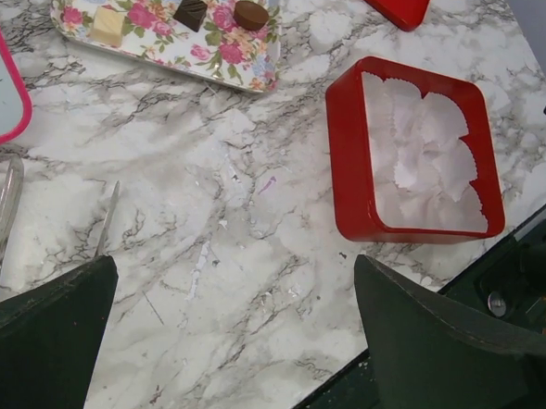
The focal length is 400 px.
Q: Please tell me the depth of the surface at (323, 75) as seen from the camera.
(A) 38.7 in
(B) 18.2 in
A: B
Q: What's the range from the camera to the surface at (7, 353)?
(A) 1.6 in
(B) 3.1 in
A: B
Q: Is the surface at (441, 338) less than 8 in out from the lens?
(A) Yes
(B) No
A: A
